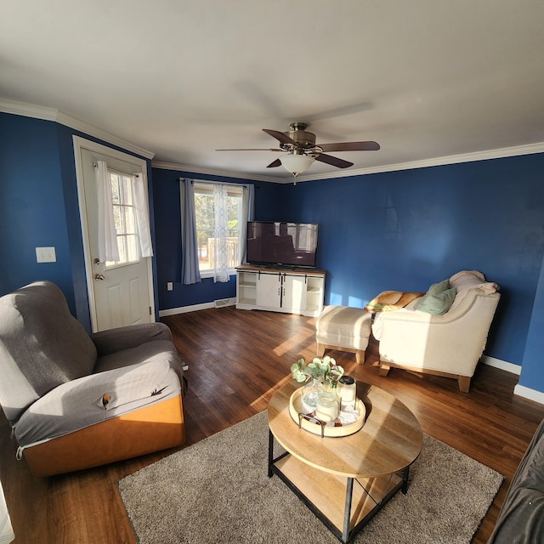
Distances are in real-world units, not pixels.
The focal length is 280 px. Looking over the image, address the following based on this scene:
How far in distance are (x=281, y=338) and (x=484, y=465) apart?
2.25 metres

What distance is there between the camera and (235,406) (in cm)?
229

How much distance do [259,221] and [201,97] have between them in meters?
2.98

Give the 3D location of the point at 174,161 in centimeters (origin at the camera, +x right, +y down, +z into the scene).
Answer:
(-137, -154, 396)

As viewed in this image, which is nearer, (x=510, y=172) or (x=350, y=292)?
(x=510, y=172)

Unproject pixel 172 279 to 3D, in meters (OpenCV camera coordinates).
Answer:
(-1.56, 0.11, 4.40)

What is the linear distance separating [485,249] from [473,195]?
0.61 metres

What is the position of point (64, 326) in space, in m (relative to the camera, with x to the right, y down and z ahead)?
(-1.27, 0.34, 1.73)

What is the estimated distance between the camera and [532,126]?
2.21m

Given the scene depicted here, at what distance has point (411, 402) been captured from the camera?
2412 millimetres

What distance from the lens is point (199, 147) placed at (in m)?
3.11

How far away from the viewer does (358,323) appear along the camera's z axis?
9.75ft

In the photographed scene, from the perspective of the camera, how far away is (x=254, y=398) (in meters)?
2.40

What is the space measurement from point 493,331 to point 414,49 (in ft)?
9.89

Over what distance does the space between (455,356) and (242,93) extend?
2738 millimetres

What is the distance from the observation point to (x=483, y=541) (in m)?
1.35

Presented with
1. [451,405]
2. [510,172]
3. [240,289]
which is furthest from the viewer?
[240,289]

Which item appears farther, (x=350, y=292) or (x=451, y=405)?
(x=350, y=292)

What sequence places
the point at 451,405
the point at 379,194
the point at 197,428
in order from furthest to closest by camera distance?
the point at 379,194 > the point at 451,405 > the point at 197,428

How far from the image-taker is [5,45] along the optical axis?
134cm

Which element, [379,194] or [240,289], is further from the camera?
[240,289]

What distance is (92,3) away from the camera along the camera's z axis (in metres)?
1.07

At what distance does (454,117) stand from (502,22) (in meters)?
1.09
